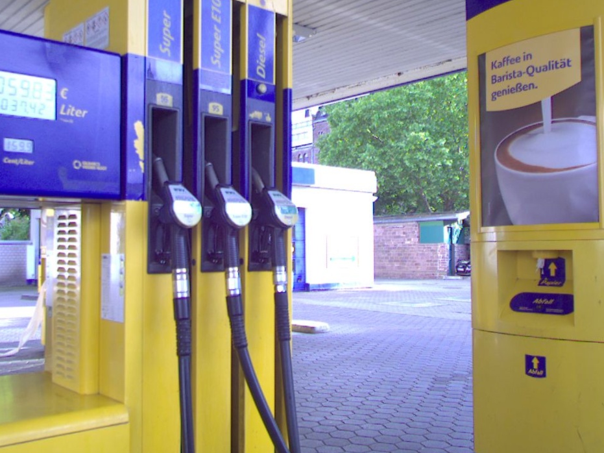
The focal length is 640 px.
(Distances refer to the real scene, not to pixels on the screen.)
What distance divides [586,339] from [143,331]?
25.0 feet

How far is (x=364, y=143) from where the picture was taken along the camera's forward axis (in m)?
39.8

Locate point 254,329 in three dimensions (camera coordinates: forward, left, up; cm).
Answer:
(1074, 81, -165)

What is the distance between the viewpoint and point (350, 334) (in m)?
10.9

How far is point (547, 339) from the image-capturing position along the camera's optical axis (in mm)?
11319

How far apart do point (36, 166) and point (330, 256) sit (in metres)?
23.2

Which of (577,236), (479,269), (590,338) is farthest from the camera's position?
(590,338)

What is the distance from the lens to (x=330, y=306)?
17.3 meters

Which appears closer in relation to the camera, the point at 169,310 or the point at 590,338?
the point at 590,338

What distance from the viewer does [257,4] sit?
1.65m

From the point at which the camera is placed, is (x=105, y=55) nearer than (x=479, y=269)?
Yes

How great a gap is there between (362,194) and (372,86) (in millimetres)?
12661

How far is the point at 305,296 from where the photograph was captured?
68.9 feet

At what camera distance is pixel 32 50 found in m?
1.26

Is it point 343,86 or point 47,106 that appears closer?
point 47,106

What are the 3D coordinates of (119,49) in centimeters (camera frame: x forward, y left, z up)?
(158, 46, 43)

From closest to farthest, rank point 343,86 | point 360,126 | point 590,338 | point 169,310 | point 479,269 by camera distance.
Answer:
1. point 479,269
2. point 590,338
3. point 343,86
4. point 169,310
5. point 360,126

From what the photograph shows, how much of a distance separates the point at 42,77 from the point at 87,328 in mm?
7731

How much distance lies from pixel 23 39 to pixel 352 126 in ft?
126

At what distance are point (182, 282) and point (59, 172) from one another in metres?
18.8

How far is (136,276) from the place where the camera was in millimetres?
21528

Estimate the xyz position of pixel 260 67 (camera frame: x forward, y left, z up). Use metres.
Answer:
(1.91, 0.13, 0.46)

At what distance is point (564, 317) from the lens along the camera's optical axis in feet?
52.2
